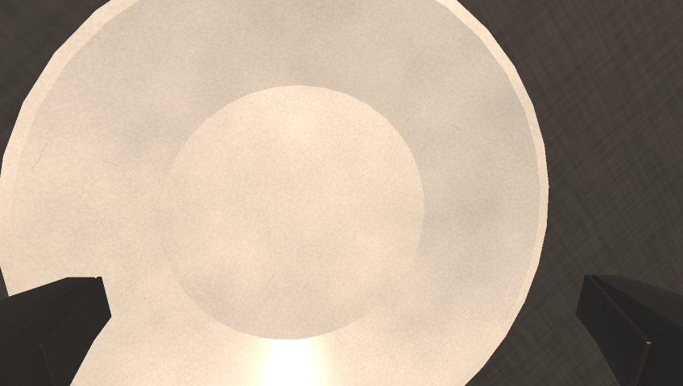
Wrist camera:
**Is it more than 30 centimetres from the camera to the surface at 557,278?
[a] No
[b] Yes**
a

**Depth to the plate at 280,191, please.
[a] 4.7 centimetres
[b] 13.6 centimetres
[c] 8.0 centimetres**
b

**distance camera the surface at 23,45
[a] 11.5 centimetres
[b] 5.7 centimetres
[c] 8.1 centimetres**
a

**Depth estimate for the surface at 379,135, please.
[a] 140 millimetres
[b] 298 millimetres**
a

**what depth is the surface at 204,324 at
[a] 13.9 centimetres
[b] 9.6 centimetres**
a

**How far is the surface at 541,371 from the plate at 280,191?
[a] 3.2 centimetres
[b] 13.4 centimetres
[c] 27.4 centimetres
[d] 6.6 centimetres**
b

